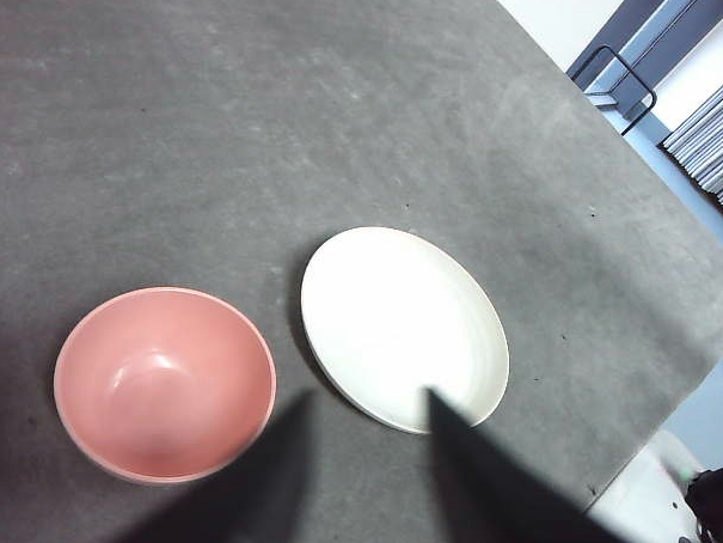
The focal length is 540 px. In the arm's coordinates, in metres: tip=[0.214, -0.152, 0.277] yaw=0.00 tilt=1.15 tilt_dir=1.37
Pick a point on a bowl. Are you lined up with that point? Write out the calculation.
Bowl: at (163, 383)
Spot straight below the gripper: below the image
Error right in the image ≈ -0.047 m
Error up in the image ≈ 0.126 m
Image right, in the arm's axes = (cos(yaw), sin(yaw)) = (cos(0.00), sin(0.00)) = (1.000, 0.000)
Image up, in the arm's axes = (-sin(yaw), cos(yaw)) = (0.000, 1.000)
Move = error right × image right + error up × image up = -0.047 × (1.000, 0.000) + 0.126 × (0.000, 1.000) = (-0.047, 0.126) m
Target = tip + move = (0.214, -0.152) + (-0.047, 0.126) = (0.167, -0.026) m
Distance to move = √((-0.047)² + 0.126²) = 0.134 m
Lined up (within 0.02 m)? 0.134 ≥ 0.02, so no
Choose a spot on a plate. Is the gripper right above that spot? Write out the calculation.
Plate: at (403, 324)
Spot straight below the gripper: below the image
Error right in the image ≈ 0.132 m
Error up in the image ≈ 0.230 m
Image right, in the arm's axes = (cos(yaw), sin(yaw)) = (cos(0.00), sin(0.00)) = (1.000, 0.000)
Image up, in the arm's axes = (-sin(yaw), cos(yaw)) = (0.000, 1.000)
Move = error right × image right + error up × image up = 0.132 × (1.000, 0.000) + 0.230 × (0.000, 1.000) = (0.132, 0.230) m
Target = tip + move = (0.214, -0.152) + (0.132, 0.230) = (0.346, 0.078) m
Distance to move = √(0.132² + 0.230²) = 0.265 m
Lined up (within 0.02 m)? 0.265 ≥ 0.02, so no
